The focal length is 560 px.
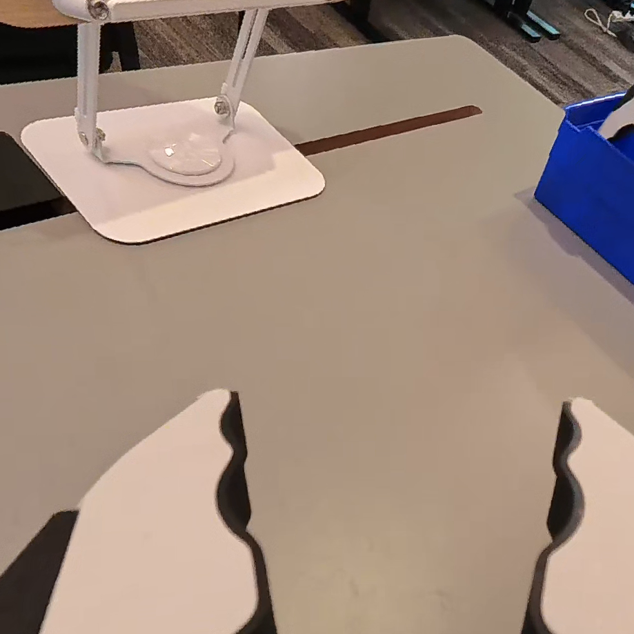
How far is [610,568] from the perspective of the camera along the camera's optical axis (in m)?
0.07

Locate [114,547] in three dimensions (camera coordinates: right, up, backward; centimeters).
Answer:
(-2.9, -3.4, -8.1)

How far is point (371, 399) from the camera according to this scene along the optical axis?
42.4 cm

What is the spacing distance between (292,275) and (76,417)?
0.686 feet

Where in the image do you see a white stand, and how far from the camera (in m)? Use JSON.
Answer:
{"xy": [174, 175], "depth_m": 0.555}

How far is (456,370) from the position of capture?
459mm

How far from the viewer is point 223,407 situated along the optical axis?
0.385 feet

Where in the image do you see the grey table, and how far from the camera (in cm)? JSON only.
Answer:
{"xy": [389, 319], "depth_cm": 48.9}

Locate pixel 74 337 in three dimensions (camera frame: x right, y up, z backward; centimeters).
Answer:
(-16.3, -2.2, -42.2)

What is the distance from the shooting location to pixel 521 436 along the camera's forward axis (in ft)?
1.38

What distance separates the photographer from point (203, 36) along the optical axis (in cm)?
243.8

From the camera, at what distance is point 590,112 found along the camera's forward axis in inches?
25.17

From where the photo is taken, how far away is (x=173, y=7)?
42.8 centimetres
